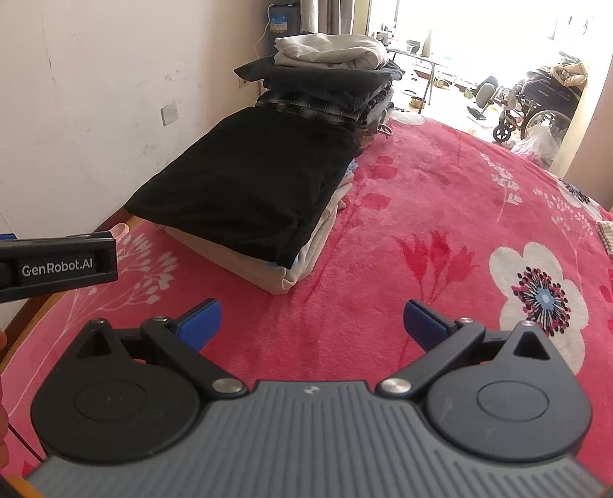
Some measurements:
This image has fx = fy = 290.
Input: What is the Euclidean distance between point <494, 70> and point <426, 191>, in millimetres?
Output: The vector from point <494, 70> to point <426, 191> has a length of 3152 mm.
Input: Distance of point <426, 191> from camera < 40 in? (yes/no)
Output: yes
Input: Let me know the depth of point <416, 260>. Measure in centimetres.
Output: Point <416, 260> has a depth from the camera of 35.2 cm.
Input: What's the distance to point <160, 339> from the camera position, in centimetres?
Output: In camera coordinates, point <160, 339> has a depth of 7.4 cm.
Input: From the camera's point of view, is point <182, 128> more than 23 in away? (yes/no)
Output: yes
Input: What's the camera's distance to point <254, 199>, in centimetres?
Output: From the viewpoint of this photo, point <254, 199> is 27.4 cm away.
